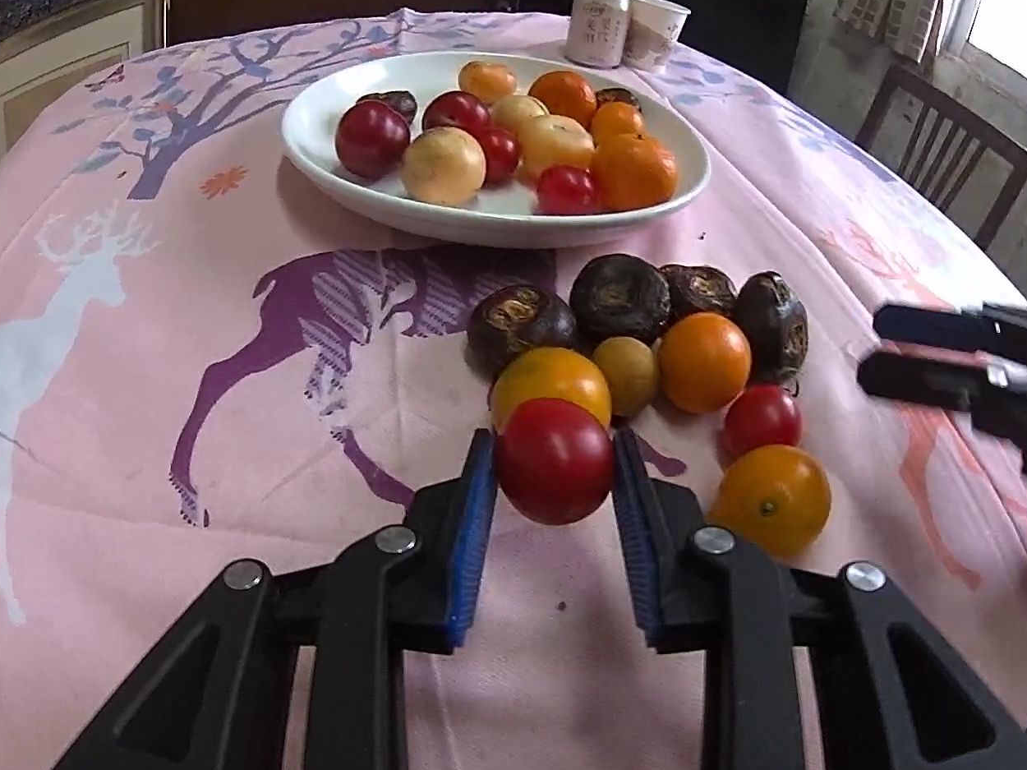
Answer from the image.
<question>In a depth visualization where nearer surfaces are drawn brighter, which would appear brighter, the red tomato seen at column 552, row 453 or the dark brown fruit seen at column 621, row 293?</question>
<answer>the red tomato</answer>
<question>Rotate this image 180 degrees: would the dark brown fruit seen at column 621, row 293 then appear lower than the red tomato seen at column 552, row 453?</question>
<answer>yes</answer>
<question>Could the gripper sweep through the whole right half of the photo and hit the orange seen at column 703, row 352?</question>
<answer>yes</answer>
